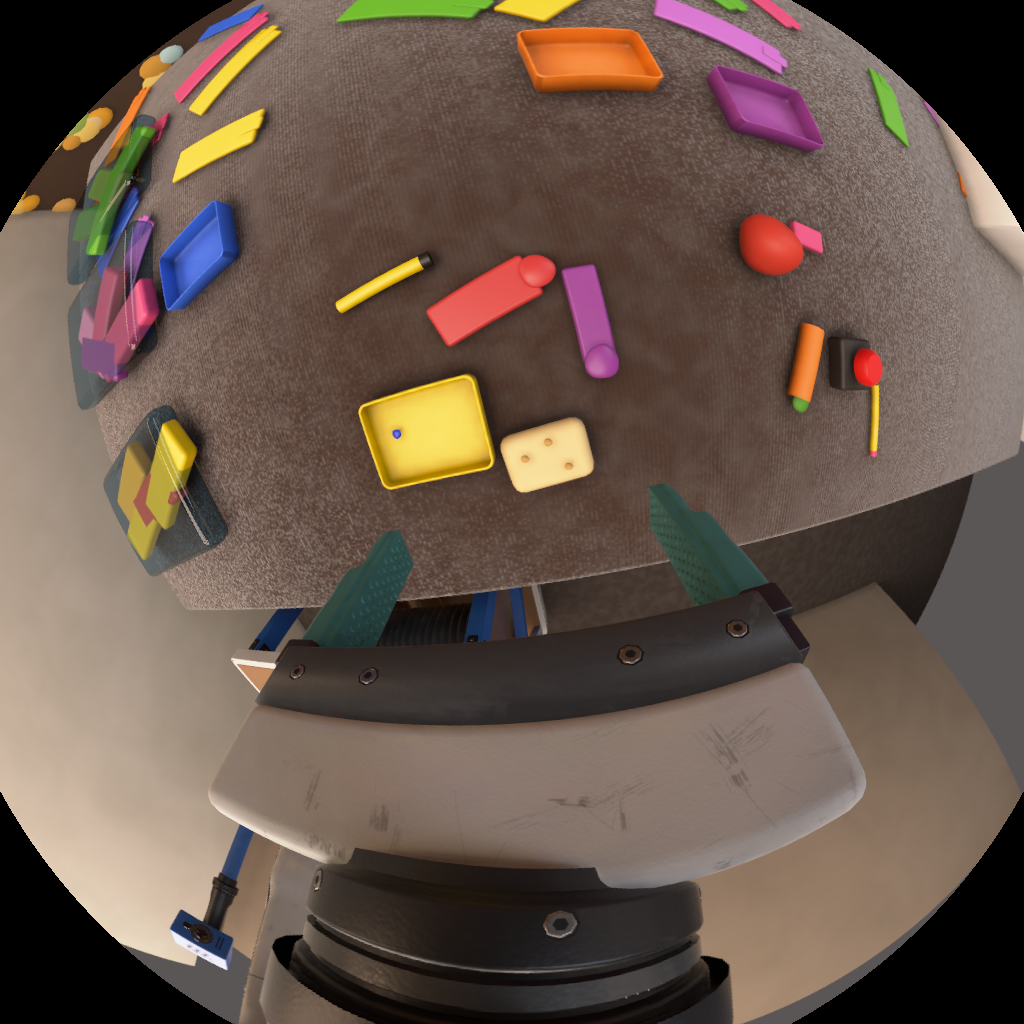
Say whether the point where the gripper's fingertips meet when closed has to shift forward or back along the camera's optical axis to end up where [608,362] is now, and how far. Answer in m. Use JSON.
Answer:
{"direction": "forward", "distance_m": 0.159}

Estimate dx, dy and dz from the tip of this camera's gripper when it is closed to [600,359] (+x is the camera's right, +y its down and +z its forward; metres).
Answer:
(0.080, -0.154, 0.158)

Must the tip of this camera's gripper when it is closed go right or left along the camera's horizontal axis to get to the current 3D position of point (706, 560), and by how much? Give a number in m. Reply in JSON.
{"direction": "right", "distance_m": 0.051}

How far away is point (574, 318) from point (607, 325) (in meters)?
0.033

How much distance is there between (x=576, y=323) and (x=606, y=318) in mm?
31

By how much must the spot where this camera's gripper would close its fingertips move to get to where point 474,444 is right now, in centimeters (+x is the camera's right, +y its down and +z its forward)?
(-4.5, -7.9, 21.7)

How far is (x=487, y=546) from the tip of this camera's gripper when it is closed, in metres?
0.282

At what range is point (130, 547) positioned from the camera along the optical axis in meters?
0.716

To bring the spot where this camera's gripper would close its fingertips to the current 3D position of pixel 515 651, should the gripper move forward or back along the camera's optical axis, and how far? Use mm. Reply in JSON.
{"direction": "back", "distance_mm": 91}

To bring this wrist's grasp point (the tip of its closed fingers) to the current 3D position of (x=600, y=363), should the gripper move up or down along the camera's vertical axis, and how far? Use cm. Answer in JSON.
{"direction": "up", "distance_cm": 15.1}

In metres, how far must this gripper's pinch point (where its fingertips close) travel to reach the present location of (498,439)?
0.233

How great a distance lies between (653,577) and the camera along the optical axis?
1352 mm

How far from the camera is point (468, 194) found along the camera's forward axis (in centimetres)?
24.9

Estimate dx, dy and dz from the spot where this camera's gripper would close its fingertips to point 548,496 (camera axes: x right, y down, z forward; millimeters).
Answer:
(36, -25, 244)

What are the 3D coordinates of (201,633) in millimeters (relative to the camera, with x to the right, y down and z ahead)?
(-1266, 495, 975)

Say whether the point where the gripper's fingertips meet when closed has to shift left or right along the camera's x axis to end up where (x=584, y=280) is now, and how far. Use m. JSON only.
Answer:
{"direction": "right", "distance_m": 0.065}

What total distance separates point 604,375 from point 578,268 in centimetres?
11.2

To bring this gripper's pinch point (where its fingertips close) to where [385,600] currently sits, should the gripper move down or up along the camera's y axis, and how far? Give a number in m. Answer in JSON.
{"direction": "down", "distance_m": 0.028}

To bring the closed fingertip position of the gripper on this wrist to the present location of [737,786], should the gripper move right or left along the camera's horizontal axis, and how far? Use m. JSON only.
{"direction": "right", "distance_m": 0.023}

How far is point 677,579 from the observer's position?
135.3 centimetres
